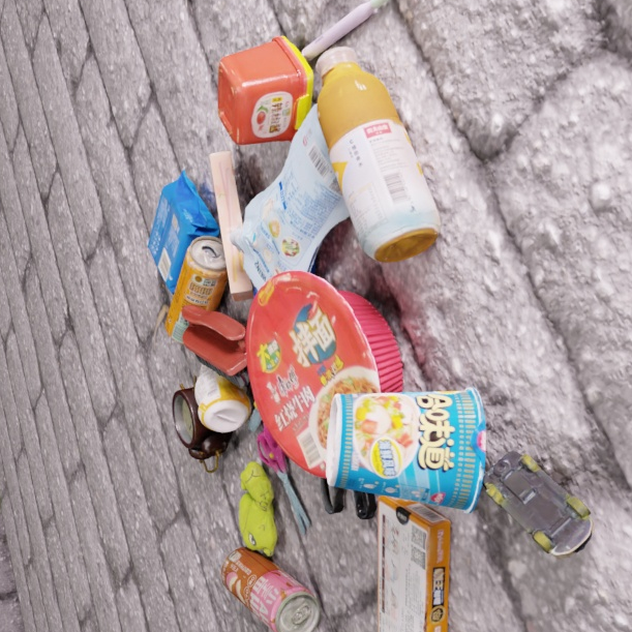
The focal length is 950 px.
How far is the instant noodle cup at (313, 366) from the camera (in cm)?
87.3
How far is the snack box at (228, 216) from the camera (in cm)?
106.6
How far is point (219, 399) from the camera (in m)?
1.10
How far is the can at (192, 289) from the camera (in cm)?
117.1
